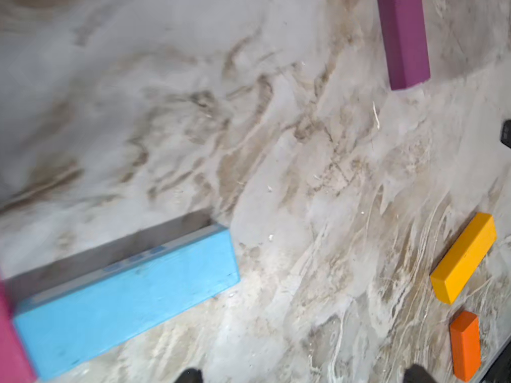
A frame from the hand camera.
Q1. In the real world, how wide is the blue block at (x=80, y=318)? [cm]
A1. About 3.0 cm

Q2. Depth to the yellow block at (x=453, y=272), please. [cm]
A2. About 30.0 cm

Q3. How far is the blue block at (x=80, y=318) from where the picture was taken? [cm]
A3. About 13.4 cm

